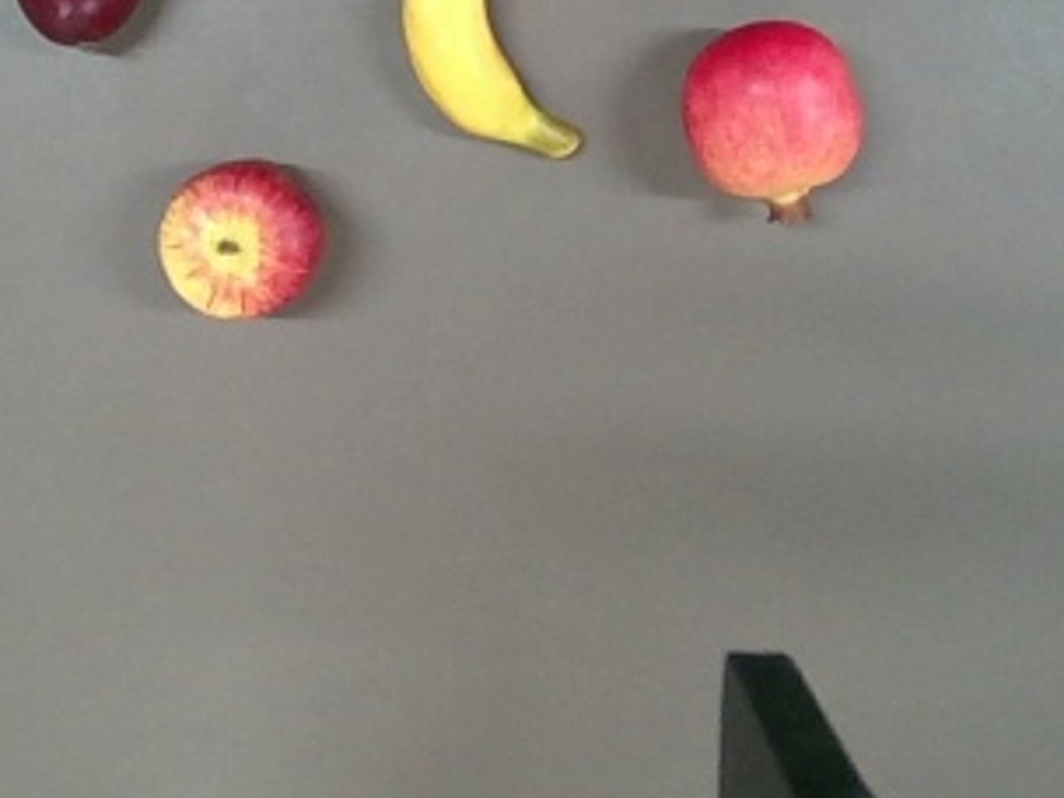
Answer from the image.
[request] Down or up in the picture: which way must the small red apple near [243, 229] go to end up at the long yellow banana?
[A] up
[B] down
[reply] [A]
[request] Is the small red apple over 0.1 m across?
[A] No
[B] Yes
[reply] [A]
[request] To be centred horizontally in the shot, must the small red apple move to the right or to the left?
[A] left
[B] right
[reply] [B]
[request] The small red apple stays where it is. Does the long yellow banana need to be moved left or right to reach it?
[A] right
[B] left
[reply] [B]
